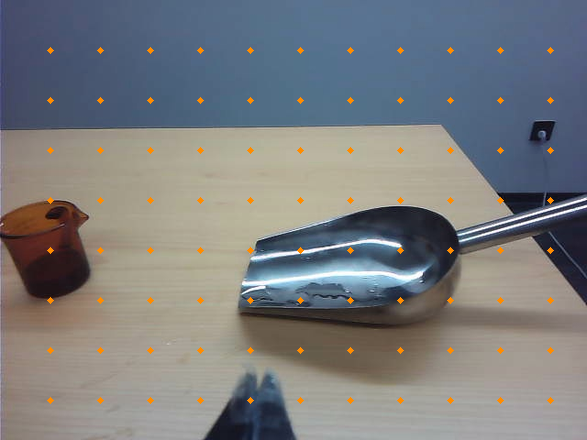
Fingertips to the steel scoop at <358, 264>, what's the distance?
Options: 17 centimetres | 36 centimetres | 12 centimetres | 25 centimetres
25 centimetres
